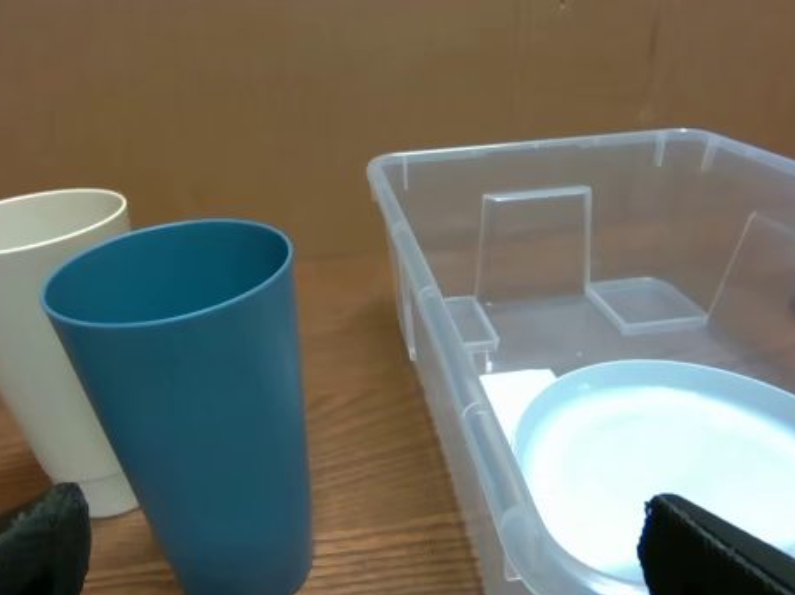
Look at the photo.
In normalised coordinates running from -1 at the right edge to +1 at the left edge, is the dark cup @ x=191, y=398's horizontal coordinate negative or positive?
positive
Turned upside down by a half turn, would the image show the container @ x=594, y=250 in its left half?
yes
